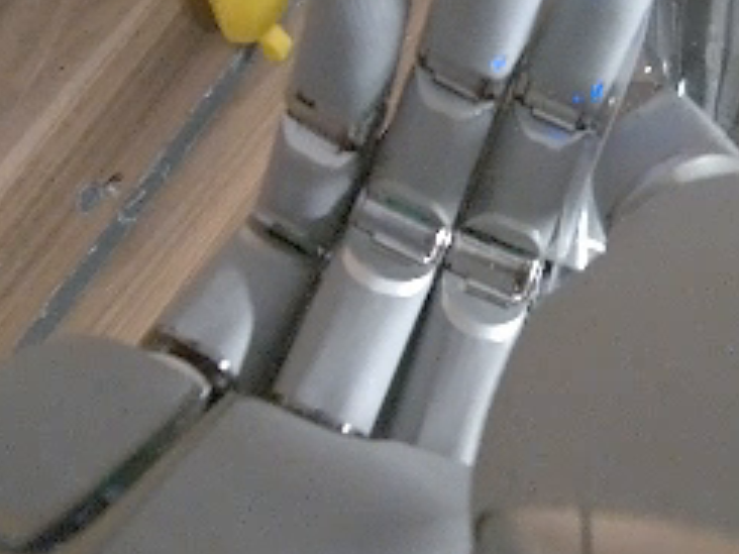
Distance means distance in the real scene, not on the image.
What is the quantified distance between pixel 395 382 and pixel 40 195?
0.222 meters

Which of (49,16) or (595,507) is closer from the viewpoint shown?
(595,507)

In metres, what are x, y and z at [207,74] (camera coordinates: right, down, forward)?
(-0.072, -0.087, 0.334)

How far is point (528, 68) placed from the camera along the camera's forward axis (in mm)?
94

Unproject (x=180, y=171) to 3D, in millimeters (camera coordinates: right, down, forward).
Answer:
(-90, -49, 360)

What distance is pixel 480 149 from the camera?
97 millimetres

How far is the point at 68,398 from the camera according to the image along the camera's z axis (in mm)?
76

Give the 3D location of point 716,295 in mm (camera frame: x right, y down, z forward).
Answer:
(30, 1, 54)

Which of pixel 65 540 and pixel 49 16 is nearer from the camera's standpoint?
pixel 65 540

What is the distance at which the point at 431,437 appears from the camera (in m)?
0.099

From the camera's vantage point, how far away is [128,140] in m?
0.308

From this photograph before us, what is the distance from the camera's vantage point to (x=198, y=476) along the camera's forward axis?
7.1cm

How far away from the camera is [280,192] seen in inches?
3.96

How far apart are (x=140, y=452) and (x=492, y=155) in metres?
0.058

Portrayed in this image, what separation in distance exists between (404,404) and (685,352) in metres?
0.055

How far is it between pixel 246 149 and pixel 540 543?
383mm

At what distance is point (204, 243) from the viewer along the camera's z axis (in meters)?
0.434

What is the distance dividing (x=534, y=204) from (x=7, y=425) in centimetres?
6.8

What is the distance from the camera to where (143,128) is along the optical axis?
31.4 centimetres
